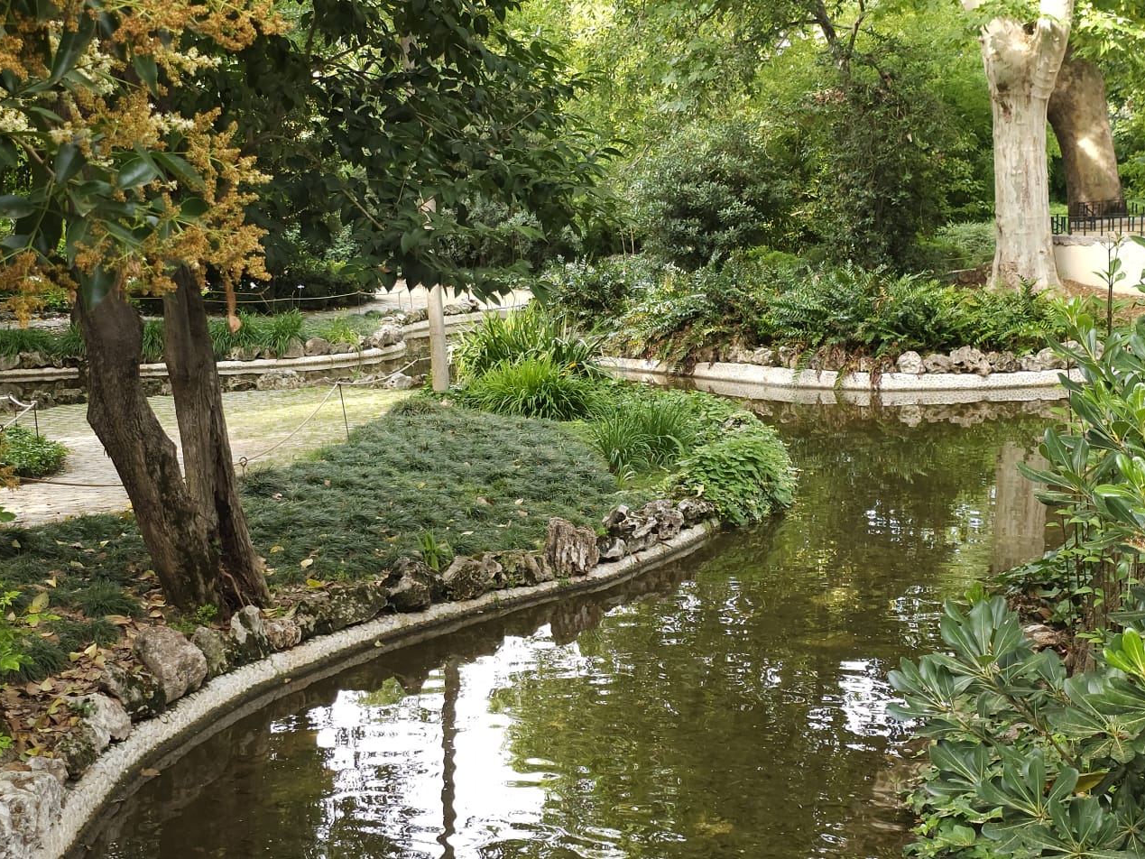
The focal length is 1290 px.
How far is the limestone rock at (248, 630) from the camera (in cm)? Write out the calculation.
Edges: (241, 609), (257, 659)
Real size: about 28.6 cm
Size in the image = sqrt((257 - 241)^2 + (659 - 609)^2) = 52 px
Distance from the camera = focal length * real size / size in the image = 1290 * 28.6 / 52 = 709.5 cm
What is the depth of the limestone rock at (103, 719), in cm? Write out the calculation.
Edges: (69, 696), (123, 740)
Real size: about 31.1 cm
Size in the image = sqrt((123 - 69)^2 + (740 - 696)^2) = 70 px
Distance from the camera = focal length * real size / size in the image = 1290 * 31.1 / 70 = 573.1 cm
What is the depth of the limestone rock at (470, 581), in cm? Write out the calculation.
Edges: (440, 575), (496, 575)
Real size: about 35.3 cm
Size in the image = 496 - 440 = 56 px
Distance from the camera = focal length * real size / size in the image = 1290 * 35.3 / 56 = 813.2 cm
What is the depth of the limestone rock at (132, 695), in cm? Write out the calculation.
Edges: (106, 665), (158, 712)
Real size: about 32.8 cm
Size in the image = sqrt((158 - 106)^2 + (712 - 665)^2) = 70 px
Distance from the camera = focal length * real size / size in the image = 1290 * 32.8 / 70 = 604.5 cm
